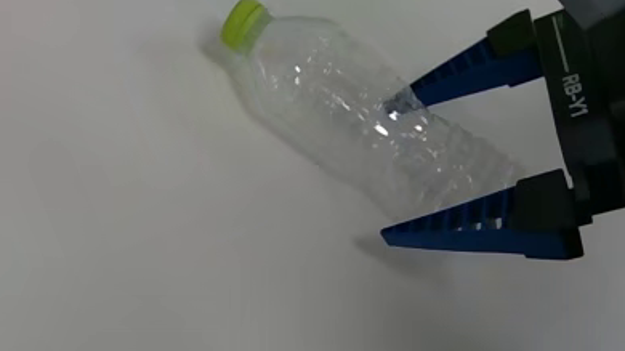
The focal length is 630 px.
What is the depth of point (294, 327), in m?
0.34
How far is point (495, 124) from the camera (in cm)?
47.9
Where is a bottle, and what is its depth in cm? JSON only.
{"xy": [326, 95], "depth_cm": 38.3}
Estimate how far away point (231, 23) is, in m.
0.37
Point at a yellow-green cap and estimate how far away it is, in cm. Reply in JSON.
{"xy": [244, 16], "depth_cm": 36.6}
